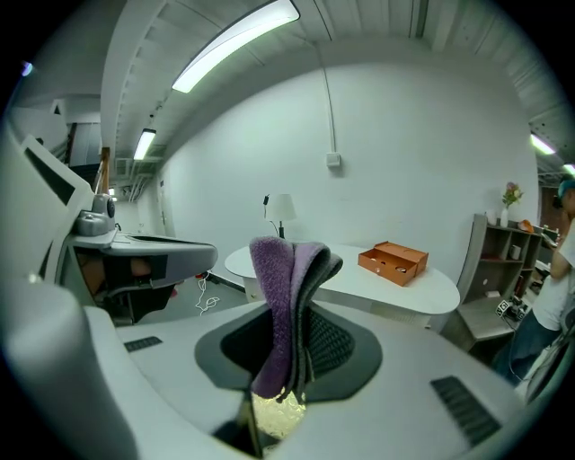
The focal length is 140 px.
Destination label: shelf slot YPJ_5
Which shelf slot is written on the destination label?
YPJ_5
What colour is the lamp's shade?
White
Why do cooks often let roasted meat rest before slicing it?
Resting helps the meat keep more of its juices when it is cut.
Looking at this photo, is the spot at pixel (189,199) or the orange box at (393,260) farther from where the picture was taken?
the spot at pixel (189,199)
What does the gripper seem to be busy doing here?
Holding up folded cloths
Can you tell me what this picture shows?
A wide-angle view of a white-walled room where a gripper holds purple and grey cloths, with a white table carrying a lamp and an open box behind, shelves to the right and a person at the edge.
